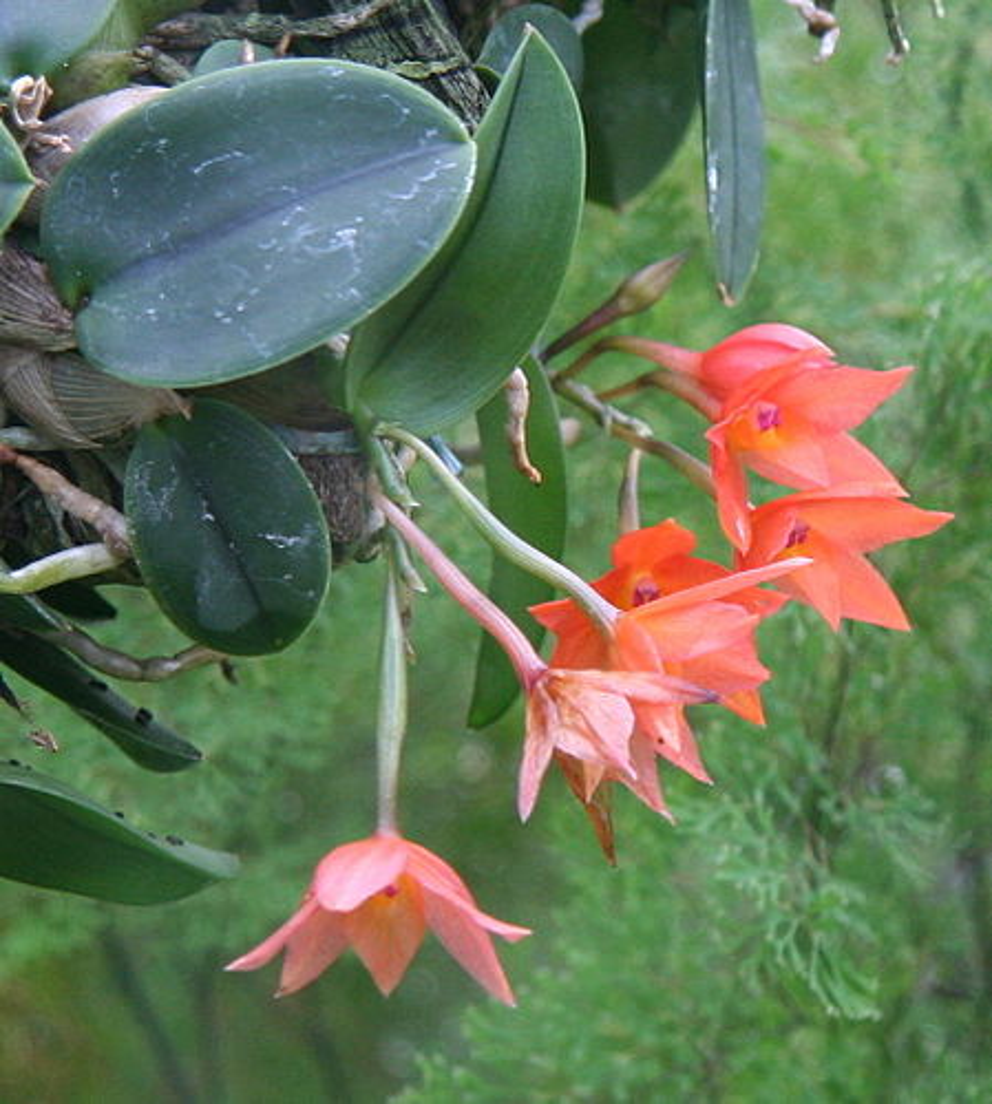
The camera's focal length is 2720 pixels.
Set the gripper width for the orange flower petal @ (387, 932): how wide is it?
0.014 meters
How wide should I open the fingers to get around the flower stem @ (389, 698)?
0.004 meters
How far from the camera would you say the orange flower petal @ (387, 932) is?
0.464 meters
So how long's the orange orchid flower @ (385, 919)?
0.050 meters
How long is the flower stem @ (389, 698)?
0.048 meters
The orange orchid flower @ (385, 919) is how far from the camera?
0.463 meters
